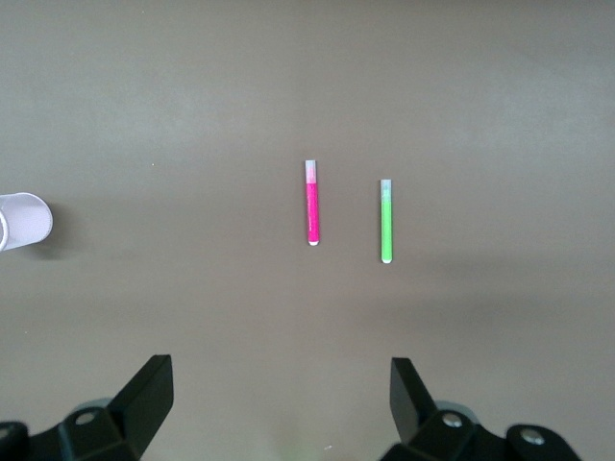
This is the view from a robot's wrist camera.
Question: depth of the spot at pixel (367, 279)
Measure in metres.
Answer: about 0.606m

Question: the depth at the spot at pixel (449, 420) in metres?
Answer: about 0.103m

Question: How much distance separates the camera from the spot at pixel (233, 351) in metres?
Answer: about 0.626m

Question: Checking: how far is the spot at pixel (233, 351) from the spot at pixel (308, 281) in metres?
Answer: about 0.177m

